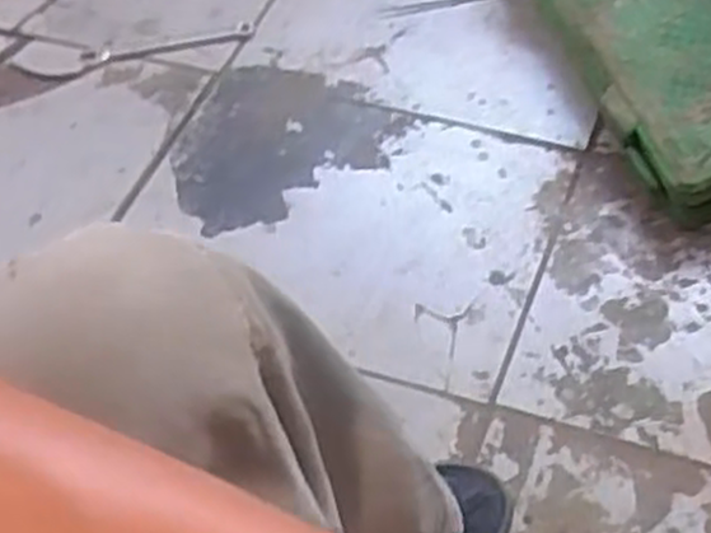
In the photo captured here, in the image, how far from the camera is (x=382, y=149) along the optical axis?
102.7cm

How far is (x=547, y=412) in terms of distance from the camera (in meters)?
0.821

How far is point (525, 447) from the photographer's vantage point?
804 mm

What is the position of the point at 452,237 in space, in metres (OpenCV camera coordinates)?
(0.092, -0.027, 0.950)

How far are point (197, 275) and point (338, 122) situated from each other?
0.748m

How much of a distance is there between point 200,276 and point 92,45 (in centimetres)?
90.9

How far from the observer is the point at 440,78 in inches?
42.24

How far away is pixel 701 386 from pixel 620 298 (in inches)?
4.30

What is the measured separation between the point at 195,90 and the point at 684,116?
50.9cm

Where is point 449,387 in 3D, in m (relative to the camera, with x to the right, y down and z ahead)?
(0.080, 0.102, 0.847)

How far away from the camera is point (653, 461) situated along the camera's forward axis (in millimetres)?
778

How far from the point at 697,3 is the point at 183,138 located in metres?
0.529

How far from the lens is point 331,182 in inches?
39.72

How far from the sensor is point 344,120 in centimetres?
105.6

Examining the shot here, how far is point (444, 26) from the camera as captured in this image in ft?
3.689

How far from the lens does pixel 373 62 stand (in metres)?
1.113

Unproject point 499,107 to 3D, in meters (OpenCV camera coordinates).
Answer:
(0.149, -0.163, 1.039)
